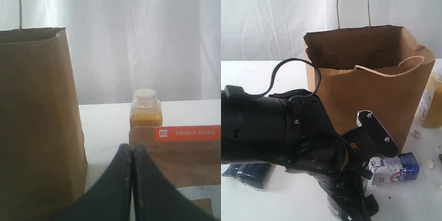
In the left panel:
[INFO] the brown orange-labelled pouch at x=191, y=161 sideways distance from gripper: 6.2 cm right
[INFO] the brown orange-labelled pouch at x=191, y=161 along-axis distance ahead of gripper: 9.1 cm
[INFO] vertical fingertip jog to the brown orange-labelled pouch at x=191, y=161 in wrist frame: 6.5 cm down
